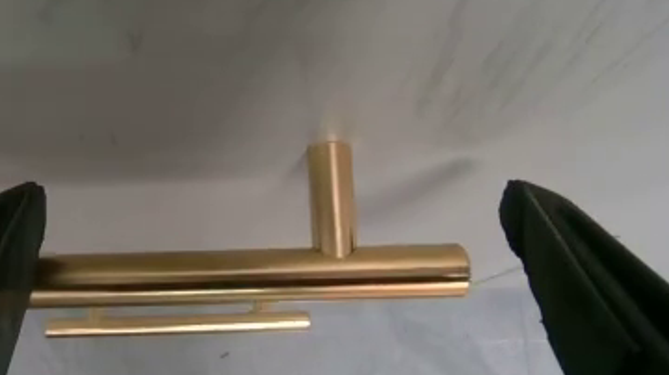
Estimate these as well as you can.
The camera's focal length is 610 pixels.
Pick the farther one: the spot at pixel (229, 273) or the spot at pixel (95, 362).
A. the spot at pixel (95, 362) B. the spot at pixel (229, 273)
A
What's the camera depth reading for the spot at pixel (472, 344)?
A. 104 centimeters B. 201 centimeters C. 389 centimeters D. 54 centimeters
D
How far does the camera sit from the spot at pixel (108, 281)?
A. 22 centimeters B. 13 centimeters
B
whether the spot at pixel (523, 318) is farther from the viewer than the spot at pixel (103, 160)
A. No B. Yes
B
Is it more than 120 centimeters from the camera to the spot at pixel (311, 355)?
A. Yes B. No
B
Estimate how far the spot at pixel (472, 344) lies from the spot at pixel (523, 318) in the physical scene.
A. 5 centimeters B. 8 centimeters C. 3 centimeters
A
